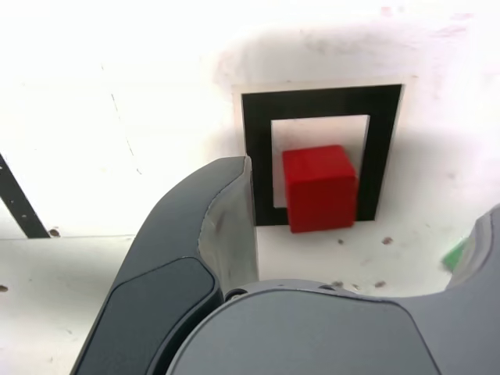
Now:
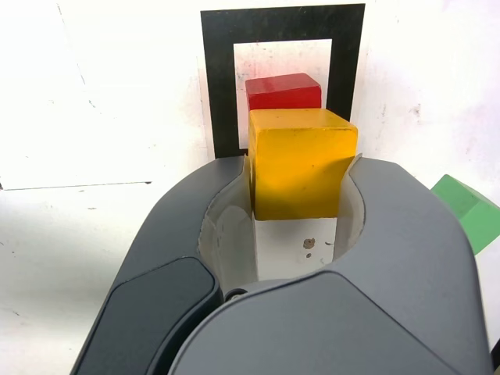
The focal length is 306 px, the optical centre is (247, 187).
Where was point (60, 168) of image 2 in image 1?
[110, 220]
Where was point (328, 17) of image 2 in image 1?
[365, 96]
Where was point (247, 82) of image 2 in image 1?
[283, 154]
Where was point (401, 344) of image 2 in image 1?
on the gripper
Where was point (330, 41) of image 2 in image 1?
[365, 116]
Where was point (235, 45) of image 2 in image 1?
[273, 121]
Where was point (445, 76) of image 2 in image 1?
[483, 144]
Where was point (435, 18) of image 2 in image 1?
[475, 94]
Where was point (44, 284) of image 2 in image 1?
[94, 309]
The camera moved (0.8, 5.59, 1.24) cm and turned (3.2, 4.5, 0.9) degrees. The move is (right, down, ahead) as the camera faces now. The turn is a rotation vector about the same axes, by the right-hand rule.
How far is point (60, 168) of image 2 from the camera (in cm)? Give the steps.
Match in image 1: (110, 220)
Lens distortion: small
Without the rotation = (110, 220) rotated by (-3.2, -4.5, -0.9) degrees = (79, 242)
Parallax in y = 242 − 168 = 74 px
Pixels from centre = 242 − 187 = 55 px
Depth = (focal length × move down − pixels from centre × move ahead) ÷ parallax = (306 × 5.59 − 55 × 1.24) ÷ 74 = (1710.54 − 68.2) ÷ 74 = 1642.34 ÷ 74 = 22.2 cm
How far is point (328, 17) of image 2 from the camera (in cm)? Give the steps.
Match in image 1: (365, 96)
Lens distortion: small
Without the rotation = (365, 96) rotated by (-3.2, -4.5, -0.9) degrees = (335, 115)
Parallax in y = 115 − 17 = 98 px
Pixels from centre = 115 − 187 = -72 px
Depth = (focal length × move down − pixels from centre × move ahead) ÷ parallax = (306 × 5.59 − (-72) × 1.24) ÷ 98 = (1710.54 − (-89.28)) ÷ 98 = 1799.82 ÷ 98 = 18.4 cm
